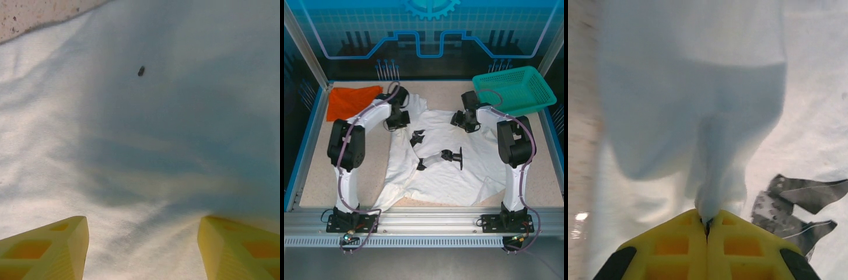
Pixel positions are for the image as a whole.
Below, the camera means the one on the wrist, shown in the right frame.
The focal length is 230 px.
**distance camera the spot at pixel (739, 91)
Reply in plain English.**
The camera is separated from the spot at pixel (739, 91) by 13.2 centimetres.

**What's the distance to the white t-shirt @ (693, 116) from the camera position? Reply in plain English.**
The camera's distance to the white t-shirt @ (693, 116) comes out to 13.1 centimetres.

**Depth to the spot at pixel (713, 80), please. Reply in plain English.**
From the lens, the spot at pixel (713, 80) is about 12.8 centimetres away.

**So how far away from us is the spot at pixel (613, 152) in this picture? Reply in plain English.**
In this image, the depth of the spot at pixel (613, 152) is roughly 12.9 centimetres.

